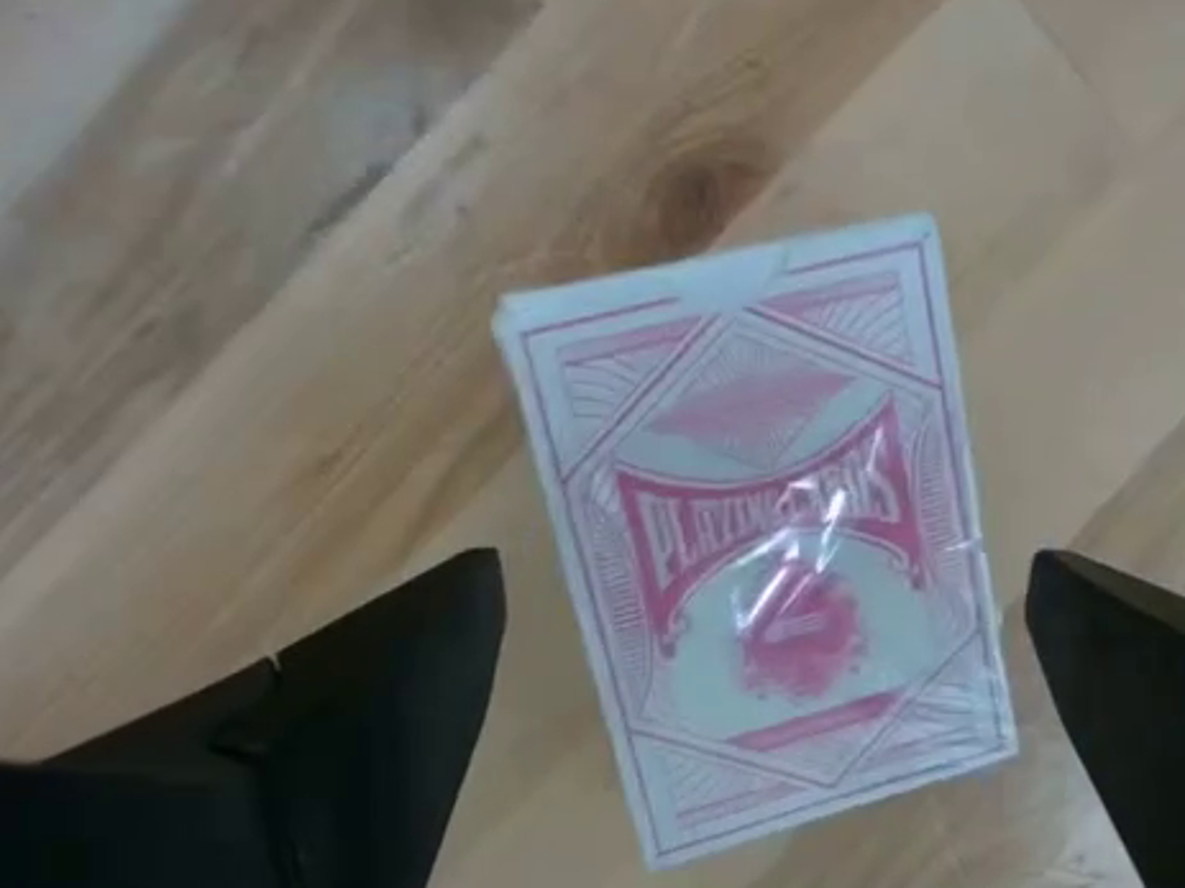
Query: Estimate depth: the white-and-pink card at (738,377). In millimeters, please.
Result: Somewhere near 120 millimeters.
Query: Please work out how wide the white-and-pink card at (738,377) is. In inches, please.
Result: 2.5 inches, roughly.
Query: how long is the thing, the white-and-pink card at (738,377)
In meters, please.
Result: Around 0.092 meters long.
